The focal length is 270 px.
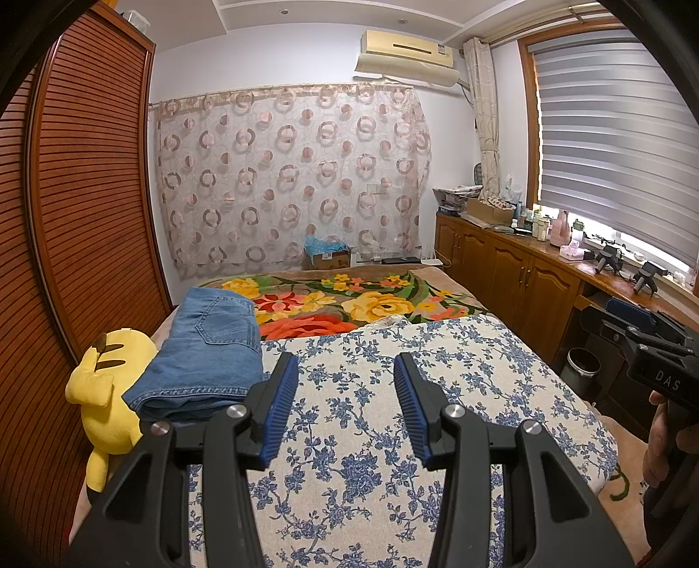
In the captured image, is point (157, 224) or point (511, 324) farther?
point (157, 224)

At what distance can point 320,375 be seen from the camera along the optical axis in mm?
428

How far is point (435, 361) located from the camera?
0.448 meters

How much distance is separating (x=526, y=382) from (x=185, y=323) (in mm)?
592

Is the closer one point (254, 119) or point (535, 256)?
point (535, 256)

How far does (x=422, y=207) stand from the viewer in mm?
2261

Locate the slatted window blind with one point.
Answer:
[612,144]

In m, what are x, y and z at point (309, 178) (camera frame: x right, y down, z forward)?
(-0.292, -0.871, 1.976)

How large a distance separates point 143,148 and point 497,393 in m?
1.521

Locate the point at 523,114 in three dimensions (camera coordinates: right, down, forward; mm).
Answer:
(1357, -1349, 1394)

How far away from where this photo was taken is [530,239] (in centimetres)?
144.3

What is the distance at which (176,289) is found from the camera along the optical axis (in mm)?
2071

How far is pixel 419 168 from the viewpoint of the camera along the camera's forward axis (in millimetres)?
2079

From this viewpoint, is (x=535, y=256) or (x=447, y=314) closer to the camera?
(x=447, y=314)

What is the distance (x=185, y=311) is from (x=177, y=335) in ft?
0.193

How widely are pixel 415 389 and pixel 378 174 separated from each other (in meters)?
2.199

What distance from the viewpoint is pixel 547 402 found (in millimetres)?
323

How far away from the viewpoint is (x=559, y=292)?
1.099 metres
